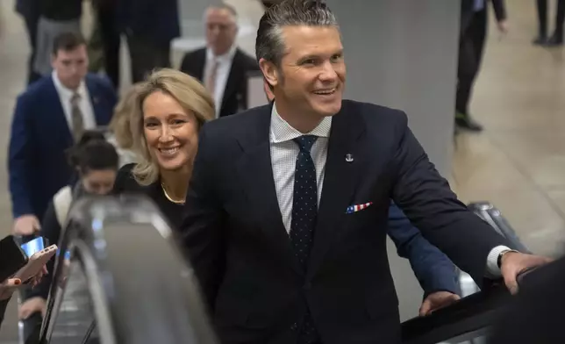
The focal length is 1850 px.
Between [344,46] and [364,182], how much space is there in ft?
10.3

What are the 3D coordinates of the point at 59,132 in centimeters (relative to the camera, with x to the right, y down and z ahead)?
(-126, -22, 1047)

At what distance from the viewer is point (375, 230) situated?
4547 millimetres

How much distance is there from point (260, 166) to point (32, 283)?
81cm

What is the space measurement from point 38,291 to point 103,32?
28.5 ft

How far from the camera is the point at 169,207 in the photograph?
5812mm

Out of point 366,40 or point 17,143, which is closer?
point 366,40

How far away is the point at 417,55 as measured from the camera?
756cm

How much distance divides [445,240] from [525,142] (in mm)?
12326

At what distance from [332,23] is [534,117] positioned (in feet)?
44.2

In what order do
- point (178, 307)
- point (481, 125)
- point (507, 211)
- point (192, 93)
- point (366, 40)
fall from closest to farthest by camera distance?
1. point (178, 307)
2. point (192, 93)
3. point (366, 40)
4. point (507, 211)
5. point (481, 125)

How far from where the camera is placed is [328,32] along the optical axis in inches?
175

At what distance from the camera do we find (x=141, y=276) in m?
2.29

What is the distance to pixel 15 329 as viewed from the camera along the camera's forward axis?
372 inches

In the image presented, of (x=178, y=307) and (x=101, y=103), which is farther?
(x=101, y=103)

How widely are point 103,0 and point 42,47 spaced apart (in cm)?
76

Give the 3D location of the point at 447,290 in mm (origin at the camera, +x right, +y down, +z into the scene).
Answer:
(438, 312, 4902)

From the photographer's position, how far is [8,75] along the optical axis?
1994cm

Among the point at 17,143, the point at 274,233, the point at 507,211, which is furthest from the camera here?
the point at 507,211

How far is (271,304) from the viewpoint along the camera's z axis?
15.0 feet

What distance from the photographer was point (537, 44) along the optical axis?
2253 centimetres

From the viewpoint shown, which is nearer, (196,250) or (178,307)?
(178,307)

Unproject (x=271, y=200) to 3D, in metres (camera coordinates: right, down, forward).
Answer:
(-0.03, 0.07, 4.48)
